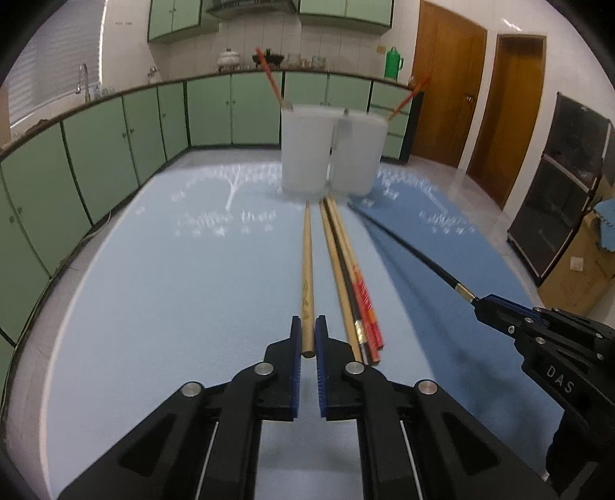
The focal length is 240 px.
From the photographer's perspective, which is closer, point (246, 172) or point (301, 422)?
point (301, 422)

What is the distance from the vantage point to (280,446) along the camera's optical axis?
11.6cm

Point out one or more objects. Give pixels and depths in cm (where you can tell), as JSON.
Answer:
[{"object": "plain wooden chopstick", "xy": [306, 269]}, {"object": "light blue placemat", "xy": [173, 289], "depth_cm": 19.7}, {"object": "red chopstick", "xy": [269, 77]}]

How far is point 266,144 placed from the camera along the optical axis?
77.28 inches

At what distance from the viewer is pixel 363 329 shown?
18.2 cm

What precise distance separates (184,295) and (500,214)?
8.016ft

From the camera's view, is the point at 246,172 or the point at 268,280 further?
the point at 246,172

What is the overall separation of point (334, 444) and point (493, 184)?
287.2 cm

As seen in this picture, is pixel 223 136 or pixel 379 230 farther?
pixel 223 136

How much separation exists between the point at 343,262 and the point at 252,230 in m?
0.110

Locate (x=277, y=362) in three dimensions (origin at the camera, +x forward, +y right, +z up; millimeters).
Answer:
(83, -11, -38)

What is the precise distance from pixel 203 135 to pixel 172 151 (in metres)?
0.372

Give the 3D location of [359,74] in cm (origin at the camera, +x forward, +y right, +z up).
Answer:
(144.0, 42.5, 152.1)

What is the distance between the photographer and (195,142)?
192.3 centimetres

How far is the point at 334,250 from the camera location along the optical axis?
24.5cm

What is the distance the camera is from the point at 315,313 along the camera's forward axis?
194 mm

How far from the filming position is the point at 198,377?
14.3 cm

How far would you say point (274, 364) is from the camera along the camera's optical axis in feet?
0.268
